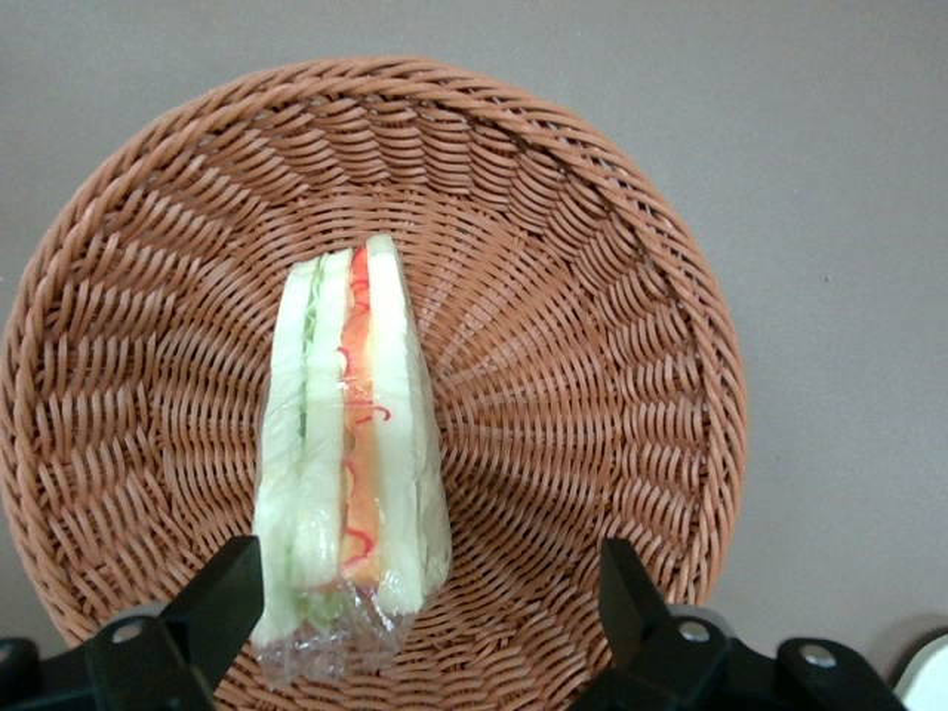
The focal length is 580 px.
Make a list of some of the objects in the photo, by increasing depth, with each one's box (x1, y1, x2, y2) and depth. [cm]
- wrapped sandwich: [252, 236, 452, 683]; 16.3 cm
- brown wicker basket: [0, 58, 745, 710]; 26.2 cm

